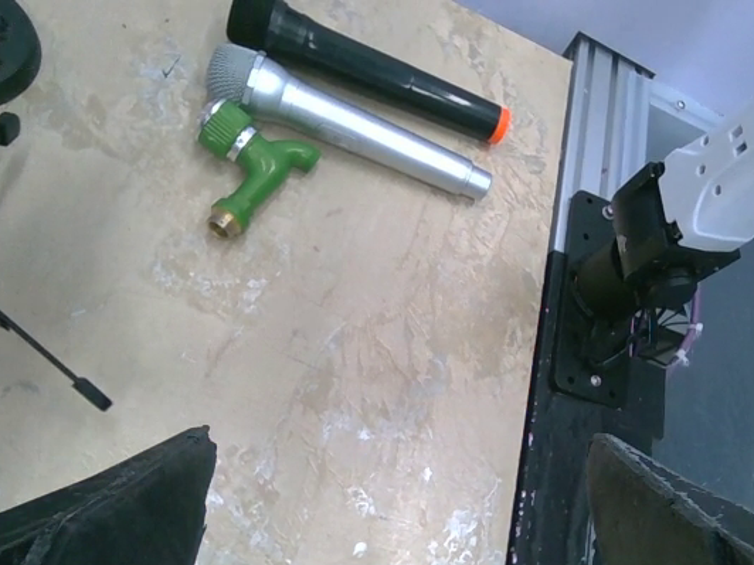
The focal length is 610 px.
Please report the distance between the lens and the black microphone near (271,29). (Unit: cm)
=> 45.9 cm
How far forward must the end effector still travel before its fingertips draw level with the green fitting? (Unit: cm)
=> 31.9 cm
How much reach is still needed along the approach axis to get level with the silver microphone near (250,81)? (Unit: cm)
=> 35.3 cm
With respect to the gripper, is the silver microphone near (250,81) located on the left or on the right?
=> left
Do you need to move left to be aligned with the black microphone near (271,29)? Write 1 for yes and 0 for no.
=> 1
Sideways adjustment for the green fitting? (Unit: cm)
=> left 13.6 cm
